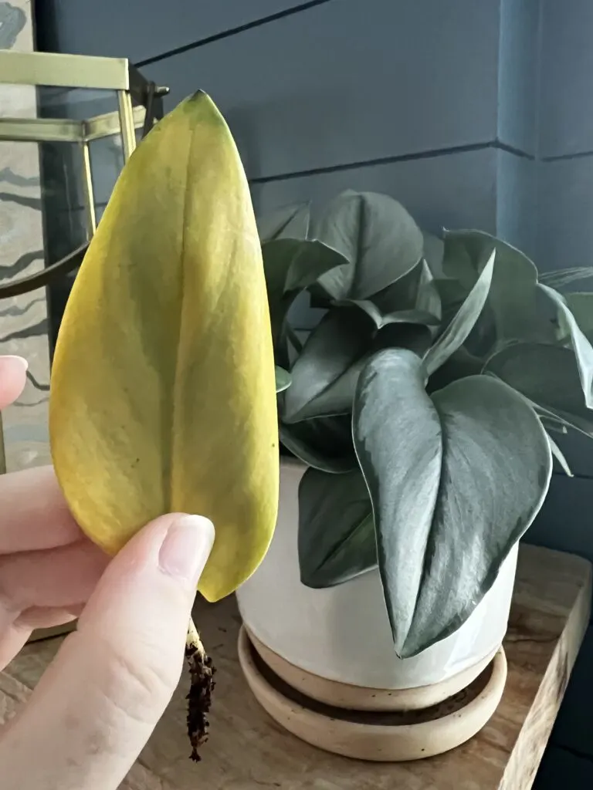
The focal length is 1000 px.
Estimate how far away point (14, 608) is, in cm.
43.2
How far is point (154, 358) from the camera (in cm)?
26.4
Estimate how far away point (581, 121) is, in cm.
60.1
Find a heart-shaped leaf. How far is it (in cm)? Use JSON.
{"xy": [172, 354], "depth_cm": 26.4}
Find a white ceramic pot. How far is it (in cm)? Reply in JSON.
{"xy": [356, 618], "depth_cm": 42.6}
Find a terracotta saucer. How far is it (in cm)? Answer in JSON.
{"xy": [375, 725], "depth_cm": 44.3}
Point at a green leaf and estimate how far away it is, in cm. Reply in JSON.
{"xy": [445, 490], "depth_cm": 33.3}
